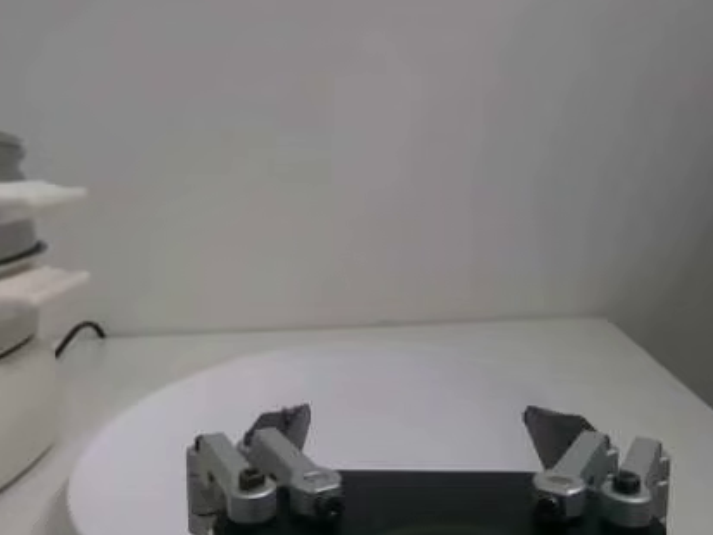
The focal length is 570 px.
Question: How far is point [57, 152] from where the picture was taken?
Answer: 25.9 inches

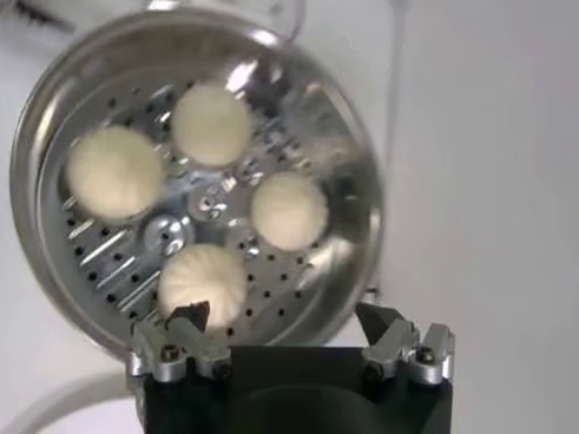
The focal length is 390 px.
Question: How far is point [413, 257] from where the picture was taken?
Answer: 21.8 inches

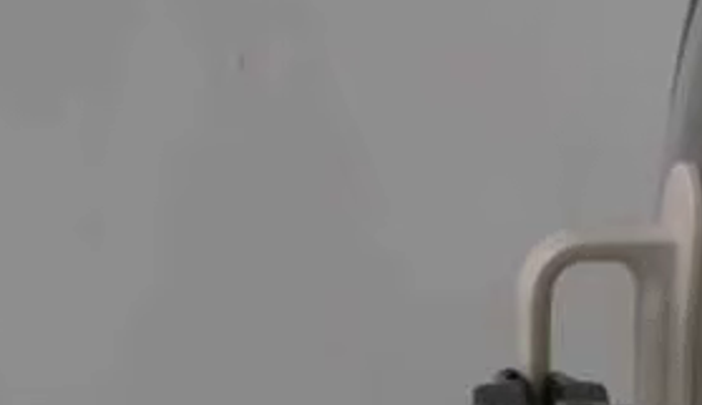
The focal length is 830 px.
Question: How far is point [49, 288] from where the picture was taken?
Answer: 21.4 inches

